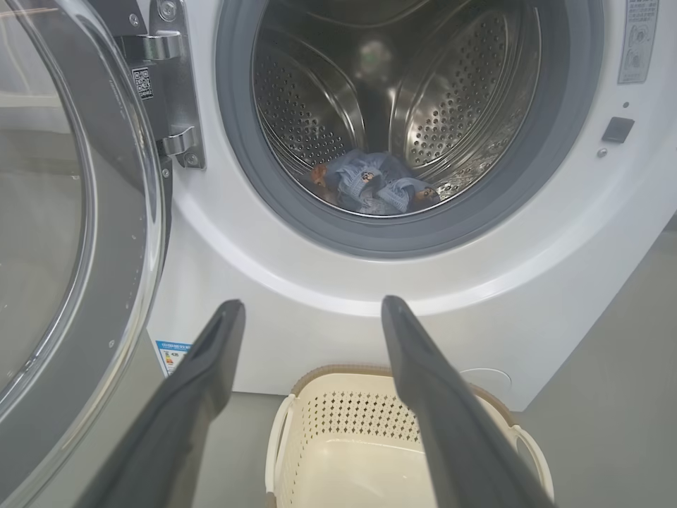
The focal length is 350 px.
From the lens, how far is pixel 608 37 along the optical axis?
0.269 meters

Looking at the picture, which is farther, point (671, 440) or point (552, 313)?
point (671, 440)

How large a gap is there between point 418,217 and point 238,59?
252 mm

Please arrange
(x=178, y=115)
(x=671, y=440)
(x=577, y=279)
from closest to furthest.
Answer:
1. (x=178, y=115)
2. (x=577, y=279)
3. (x=671, y=440)

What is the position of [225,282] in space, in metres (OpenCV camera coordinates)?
(-0.131, 0.034, 0.396)

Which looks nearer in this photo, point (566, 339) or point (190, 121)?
point (190, 121)

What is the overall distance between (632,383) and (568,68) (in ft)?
2.083

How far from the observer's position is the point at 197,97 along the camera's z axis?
0.963 ft

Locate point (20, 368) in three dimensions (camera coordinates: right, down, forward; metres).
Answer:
(-0.195, 0.071, 0.198)

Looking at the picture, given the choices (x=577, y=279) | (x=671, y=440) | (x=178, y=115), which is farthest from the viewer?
(x=671, y=440)

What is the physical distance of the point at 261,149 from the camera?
1.060 ft

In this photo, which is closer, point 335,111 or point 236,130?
point 236,130

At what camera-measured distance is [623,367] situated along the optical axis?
670 millimetres

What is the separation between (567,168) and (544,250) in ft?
0.299

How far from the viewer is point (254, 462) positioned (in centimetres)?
47.5

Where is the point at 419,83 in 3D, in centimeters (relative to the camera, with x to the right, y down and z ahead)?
(14.1, -29.5, 59.2)

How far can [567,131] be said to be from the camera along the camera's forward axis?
0.311 m

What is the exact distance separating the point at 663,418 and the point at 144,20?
35.24 inches

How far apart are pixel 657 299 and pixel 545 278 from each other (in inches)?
28.39

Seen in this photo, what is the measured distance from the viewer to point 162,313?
16.86 inches

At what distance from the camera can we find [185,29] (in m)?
0.262

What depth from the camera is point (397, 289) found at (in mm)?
424

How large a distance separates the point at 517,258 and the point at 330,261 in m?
0.209
